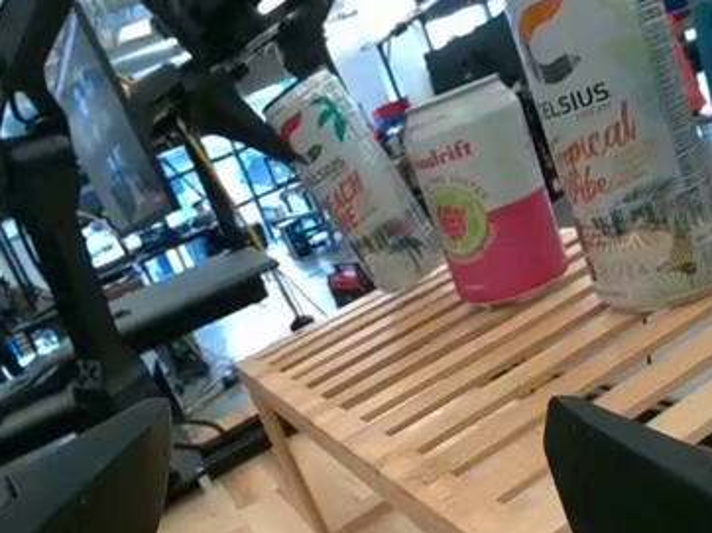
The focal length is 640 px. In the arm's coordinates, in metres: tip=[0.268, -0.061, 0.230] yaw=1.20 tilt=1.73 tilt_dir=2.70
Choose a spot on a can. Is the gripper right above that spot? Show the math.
Can: pixel (589, 18)
Going straight down, the gripper lands: below the picture
Offset right in the picture ~ 0.133 m
Offset up in the picture ~ 0.157 m
Picture right, in the arm's axes = (cos(yaw), sin(yaw)) = (cos(1.20), sin(1.20)) = (0.362, 0.932)
Picture up, in the arm's axes = (-sin(yaw), cos(yaw)) = (-0.932, 0.362)
Move = offset right * picture right + offset up * picture up = 0.133 * (0.362, 0.932) + 0.157 * (-0.932, 0.362) = (-0.098, 0.181) m
Target = tip + move = (0.268, -0.061) + (-0.098, 0.181) = (0.170, 0.120) m
Distance to move = sqrt((-0.098)**2 + 0.181**2) = 0.206 m
Lined up (within 0.02 m)? 0.206 >= 0.02, so no
